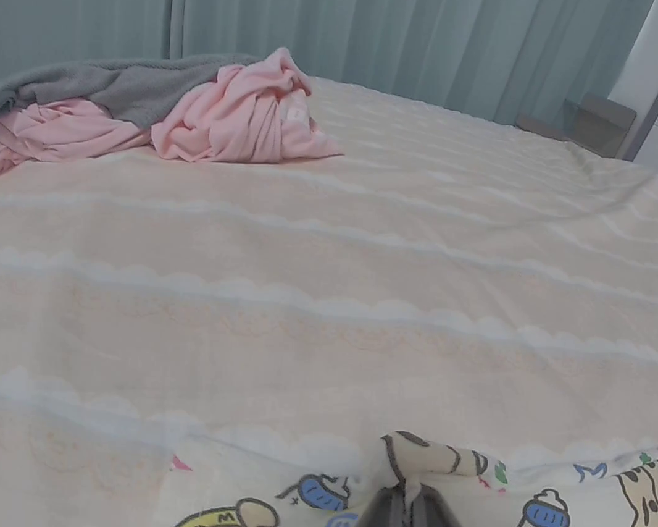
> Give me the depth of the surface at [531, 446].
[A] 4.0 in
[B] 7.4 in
A
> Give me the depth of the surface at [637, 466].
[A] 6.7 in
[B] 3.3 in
B
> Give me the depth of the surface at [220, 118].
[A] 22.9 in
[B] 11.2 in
B
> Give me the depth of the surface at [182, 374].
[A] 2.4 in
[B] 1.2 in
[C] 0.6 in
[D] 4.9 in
D
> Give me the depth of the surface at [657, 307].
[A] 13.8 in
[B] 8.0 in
B
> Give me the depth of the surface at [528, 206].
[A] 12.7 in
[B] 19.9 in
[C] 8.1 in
A
